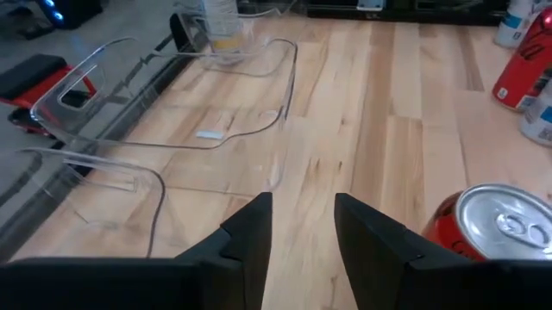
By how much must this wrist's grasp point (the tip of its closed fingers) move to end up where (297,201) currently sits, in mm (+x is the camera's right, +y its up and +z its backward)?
(10, -30, -198)

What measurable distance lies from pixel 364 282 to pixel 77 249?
0.323 meters

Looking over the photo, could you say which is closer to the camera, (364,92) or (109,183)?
(109,183)

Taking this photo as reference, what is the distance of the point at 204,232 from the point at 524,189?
13.50 inches

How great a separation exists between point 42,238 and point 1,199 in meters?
0.061

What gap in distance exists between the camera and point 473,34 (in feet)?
1.672

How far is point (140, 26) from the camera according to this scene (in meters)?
2.723

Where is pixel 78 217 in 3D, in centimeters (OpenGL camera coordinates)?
(-22.8, -6.8, -31.6)

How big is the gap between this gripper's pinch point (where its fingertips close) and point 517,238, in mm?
118

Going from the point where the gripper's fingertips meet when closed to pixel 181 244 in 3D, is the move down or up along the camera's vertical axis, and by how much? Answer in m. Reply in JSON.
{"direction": "down", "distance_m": 0.070}

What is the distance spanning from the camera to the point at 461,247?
5.81 inches

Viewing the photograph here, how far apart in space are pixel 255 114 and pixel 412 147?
0.216 m

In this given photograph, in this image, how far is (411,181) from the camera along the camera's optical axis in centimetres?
31.3

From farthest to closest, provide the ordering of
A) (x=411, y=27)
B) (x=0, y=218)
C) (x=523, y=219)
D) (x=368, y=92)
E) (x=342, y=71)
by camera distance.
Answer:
(x=411, y=27)
(x=342, y=71)
(x=368, y=92)
(x=0, y=218)
(x=523, y=219)

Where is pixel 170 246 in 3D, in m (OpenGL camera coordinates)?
(-0.111, -0.091, -0.285)

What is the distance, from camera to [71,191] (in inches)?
13.32

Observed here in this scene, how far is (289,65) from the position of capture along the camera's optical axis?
1.598 feet

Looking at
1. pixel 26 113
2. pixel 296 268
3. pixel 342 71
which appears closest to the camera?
pixel 296 268

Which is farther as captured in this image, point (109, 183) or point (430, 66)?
point (430, 66)

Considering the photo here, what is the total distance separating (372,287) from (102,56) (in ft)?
1.332

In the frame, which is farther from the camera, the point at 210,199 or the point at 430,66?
the point at 430,66

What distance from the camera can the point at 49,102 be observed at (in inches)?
11.44

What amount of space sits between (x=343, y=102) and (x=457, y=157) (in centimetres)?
16.5

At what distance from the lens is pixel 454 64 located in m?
0.453

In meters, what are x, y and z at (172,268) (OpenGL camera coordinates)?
(-0.014, -0.014, -0.036)

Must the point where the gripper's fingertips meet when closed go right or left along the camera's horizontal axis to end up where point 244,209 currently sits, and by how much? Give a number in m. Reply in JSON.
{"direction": "left", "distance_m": 0.021}

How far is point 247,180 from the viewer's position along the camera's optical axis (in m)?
0.332
